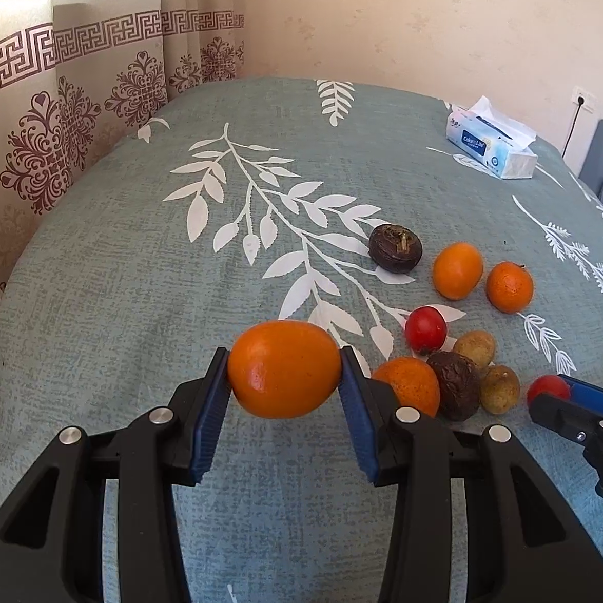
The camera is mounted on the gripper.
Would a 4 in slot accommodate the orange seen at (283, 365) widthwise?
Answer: Yes.
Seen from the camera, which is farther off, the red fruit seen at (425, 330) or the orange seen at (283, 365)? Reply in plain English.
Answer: Of the red fruit seen at (425, 330) and the orange seen at (283, 365), the one farther from the camera is the red fruit.
